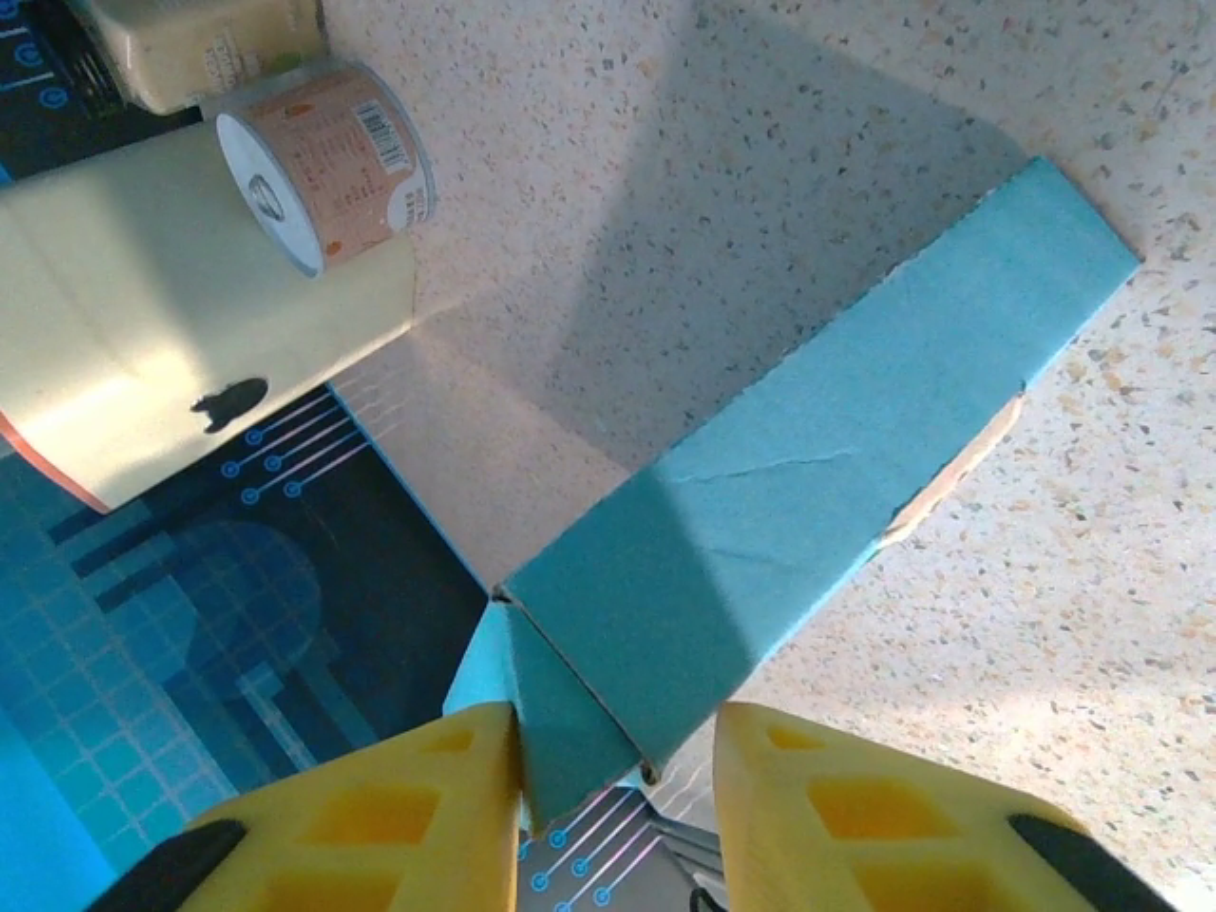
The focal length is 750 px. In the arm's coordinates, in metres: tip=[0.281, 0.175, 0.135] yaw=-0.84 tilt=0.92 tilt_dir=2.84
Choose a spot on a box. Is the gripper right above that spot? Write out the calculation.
Box: at (800, 493)
Going straight down, the gripper lands at: (621, 739)
Error right in the picture ~ -0.006 m (measured parallel to the ground, though from here the point appears right of the landing spot)
Error up in the picture ~ 0.012 m
Picture right, in the arm's axes = (cos(yaw), sin(yaw)) = (cos(-0.84), sin(-0.84)) = (0.667, -0.745)
Picture up, in the arm's axes = (-sin(yaw), cos(yaw)) = (0.745, 0.667)
Move = error right * picture right + error up * picture up = -0.006 * (0.667, -0.745) + 0.012 * (0.745, 0.667) = (0.005, 0.012) m
Goal = tip + move = (0.281, 0.175) + (0.005, 0.012) = (0.286, 0.187) m
Length of the move = sqrt(0.005**2 + 0.012**2) = 0.013 m
Lined up (within 0.02 m)? 0.013 < 0.02, so yes
